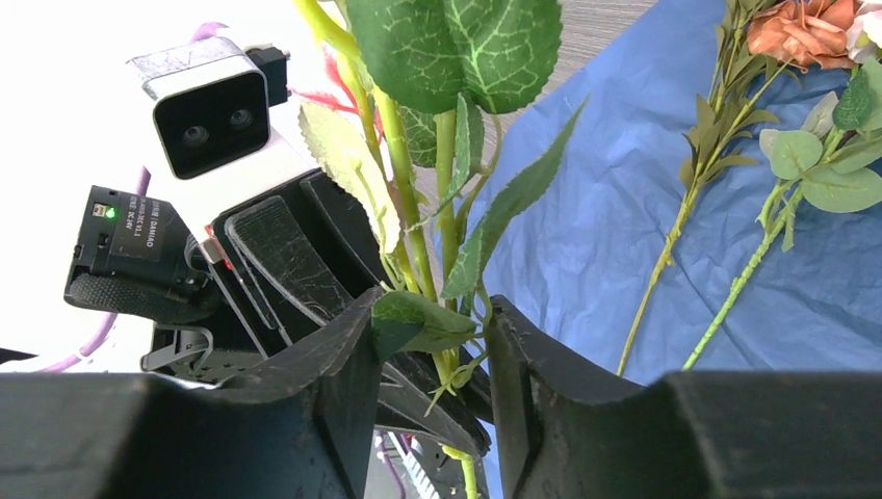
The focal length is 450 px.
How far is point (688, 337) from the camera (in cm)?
35.2
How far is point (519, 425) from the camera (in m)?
0.082
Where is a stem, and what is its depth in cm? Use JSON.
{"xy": [399, 155], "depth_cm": 11.3}
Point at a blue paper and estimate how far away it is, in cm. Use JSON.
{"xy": [579, 246], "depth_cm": 44.1}
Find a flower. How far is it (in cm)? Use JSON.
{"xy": [798, 30], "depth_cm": 29.4}
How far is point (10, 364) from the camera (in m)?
0.356
